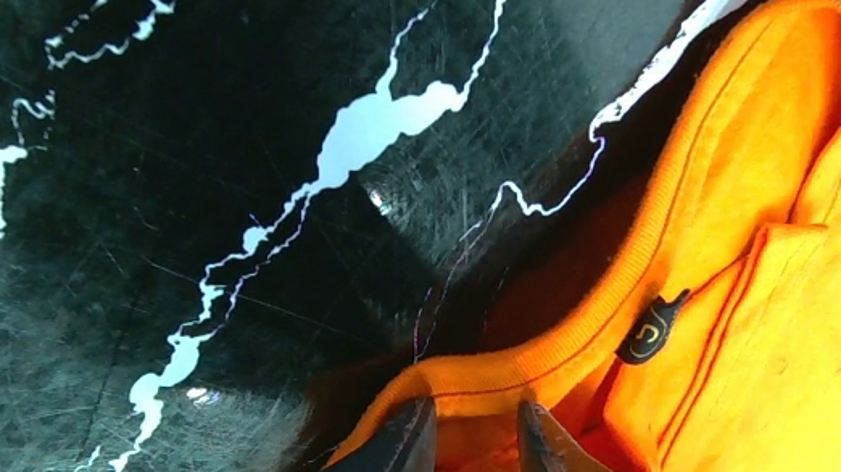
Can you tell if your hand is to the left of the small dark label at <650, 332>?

Yes

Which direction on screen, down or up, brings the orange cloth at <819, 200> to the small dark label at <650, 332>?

Down

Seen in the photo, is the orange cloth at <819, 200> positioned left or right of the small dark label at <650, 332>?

Right

